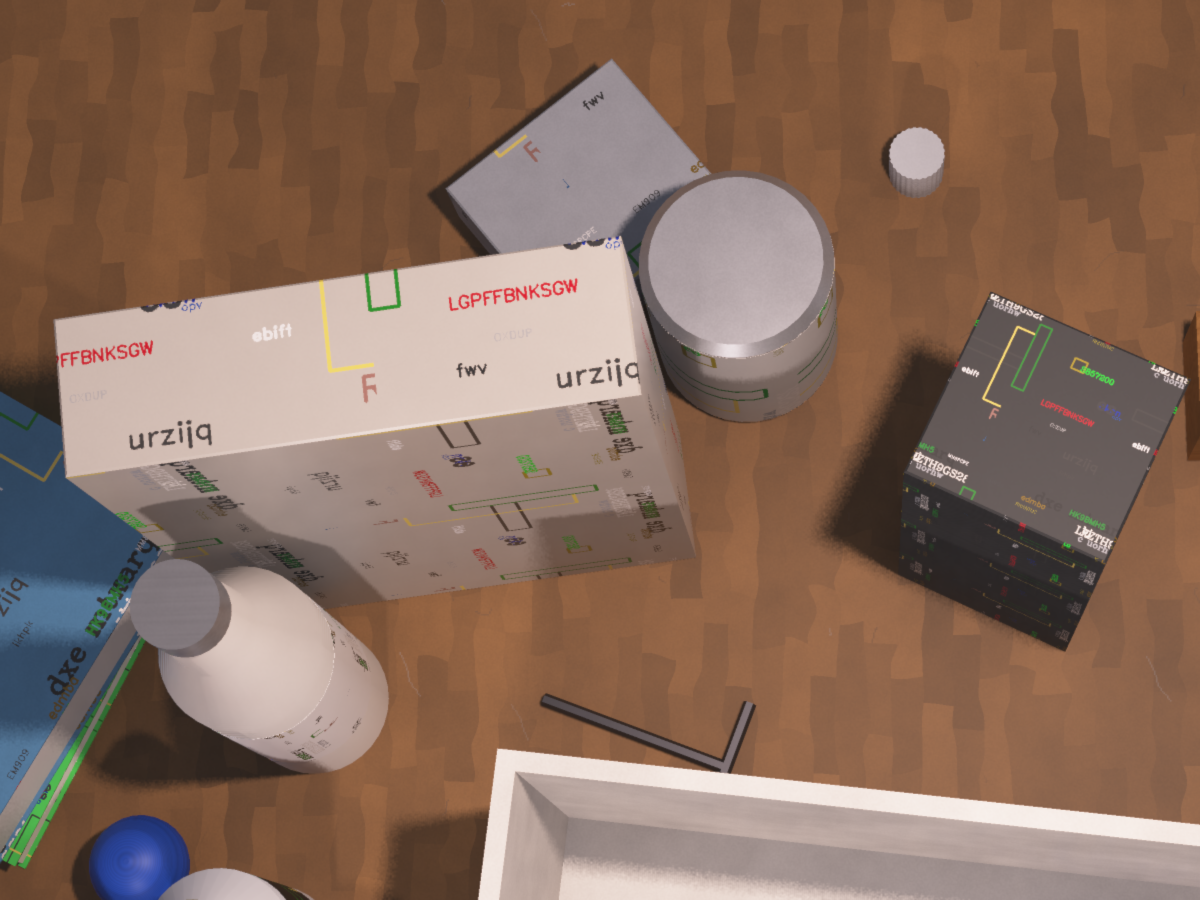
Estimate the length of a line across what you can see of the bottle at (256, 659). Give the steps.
Physical span ≈ 5.8 cm
Opposite edges: (211, 728), (301, 592)
Span in the image = √((301 - 211)² + (728 - 592)²) = 163 px
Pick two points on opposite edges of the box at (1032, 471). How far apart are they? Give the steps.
Physical span ≈ 7.3 cm
Opposite edges: (928, 423), (1128, 515)
Span in the image = √((1128 - 928)² + (515 - 423)²) = 220 px
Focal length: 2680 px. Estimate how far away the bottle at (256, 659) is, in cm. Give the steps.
Depth = focal length · physical span / span in the image = 2680 · 5.8 / 163 = 95.4 cm
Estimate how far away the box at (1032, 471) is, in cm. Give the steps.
Depth = focal length · physical span / span in the image = 2680 · 7.3 / 220 = 88.9 cm
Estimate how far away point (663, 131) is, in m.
1.099
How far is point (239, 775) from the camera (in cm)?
109.6
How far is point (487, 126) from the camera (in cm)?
114.9
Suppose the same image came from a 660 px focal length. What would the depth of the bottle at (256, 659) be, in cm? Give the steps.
Depth = focal length · physical span / span in the image = 660 · 5.8 / 163 = 23.5 cm
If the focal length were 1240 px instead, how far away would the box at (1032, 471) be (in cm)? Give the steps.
Depth = focal length · physical span / span in the image = 1240 · 7.3 / 220 = 41.1 cm
